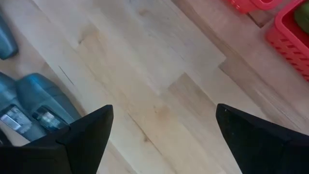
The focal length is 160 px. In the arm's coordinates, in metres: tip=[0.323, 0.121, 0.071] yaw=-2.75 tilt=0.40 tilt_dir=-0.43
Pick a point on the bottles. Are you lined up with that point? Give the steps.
Bottles: at (41, 108)
Going straight down, the gripper lands at: (181, 97)
Gap right in the image ≈ -0.157 m
Gap up in the image ≈ -0.013 m
Image right, in the arm's axes = (cos(yaw), sin(yaw)) = (cos(-2.75), sin(-2.75)) = (-0.924, -0.382)
Image up, in the arm's axes = (-sin(yaw), cos(yaw)) = (0.382, -0.924)
Move = gap right × image right + gap up × image up = -0.157 × (-0.924, -0.382) + (-0.013) × (0.382, -0.924) = (0.140, 0.072) m
Target = tip + move = (0.323, 0.121) + (0.140, 0.072) = (0.463, 0.193) m
Length of the move = √(0.140² + 0.072²) = 0.157 m
Lined up (within 0.02 m)? 0.157 ≥ 0.02, so no
